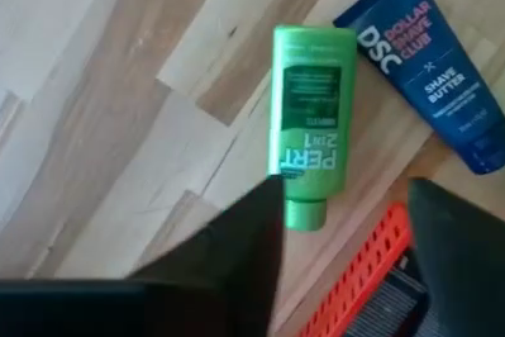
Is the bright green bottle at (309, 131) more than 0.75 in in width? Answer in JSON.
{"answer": true}
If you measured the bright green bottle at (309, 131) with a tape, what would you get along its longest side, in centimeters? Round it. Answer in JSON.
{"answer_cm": 9}
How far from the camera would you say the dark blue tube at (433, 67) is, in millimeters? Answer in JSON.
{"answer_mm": 188}
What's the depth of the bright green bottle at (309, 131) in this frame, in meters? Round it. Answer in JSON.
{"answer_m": 0.18}
